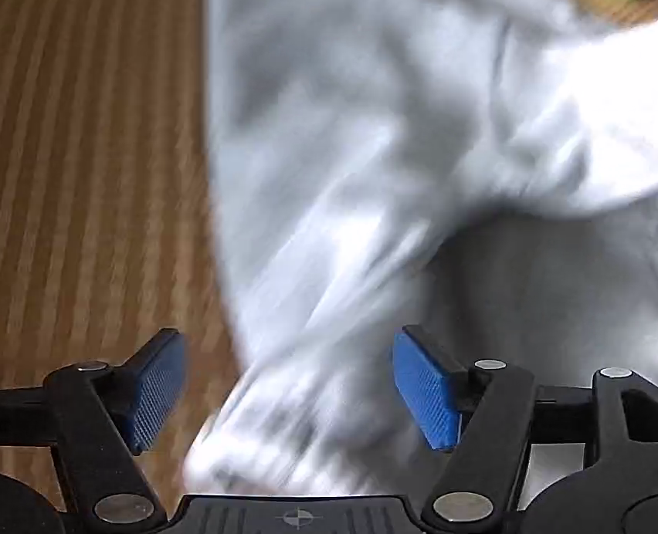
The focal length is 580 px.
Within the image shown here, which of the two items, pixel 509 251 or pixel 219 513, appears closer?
pixel 219 513

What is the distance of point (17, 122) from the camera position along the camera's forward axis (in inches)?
11.16

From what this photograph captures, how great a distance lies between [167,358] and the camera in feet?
0.41

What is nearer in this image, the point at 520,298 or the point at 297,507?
the point at 297,507

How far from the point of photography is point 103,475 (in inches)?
2.72

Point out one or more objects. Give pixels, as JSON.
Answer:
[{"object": "sweatshirt", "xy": [347, 110]}]

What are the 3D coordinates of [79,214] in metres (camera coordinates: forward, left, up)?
(0.276, 0.128, 0.026)

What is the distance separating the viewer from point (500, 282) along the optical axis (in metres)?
0.31

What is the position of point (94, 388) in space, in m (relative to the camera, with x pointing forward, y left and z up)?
(0.099, 0.043, -0.023)

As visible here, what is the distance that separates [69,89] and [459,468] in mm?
311

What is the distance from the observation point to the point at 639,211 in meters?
0.36

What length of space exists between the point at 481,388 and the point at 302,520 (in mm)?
51

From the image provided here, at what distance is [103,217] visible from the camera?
0.918 feet

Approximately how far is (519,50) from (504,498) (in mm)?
367

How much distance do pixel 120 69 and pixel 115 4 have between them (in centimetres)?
6.3

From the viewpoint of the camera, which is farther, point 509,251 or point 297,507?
point 509,251

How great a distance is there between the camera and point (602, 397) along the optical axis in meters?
0.09

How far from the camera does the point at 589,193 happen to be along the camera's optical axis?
0.34m
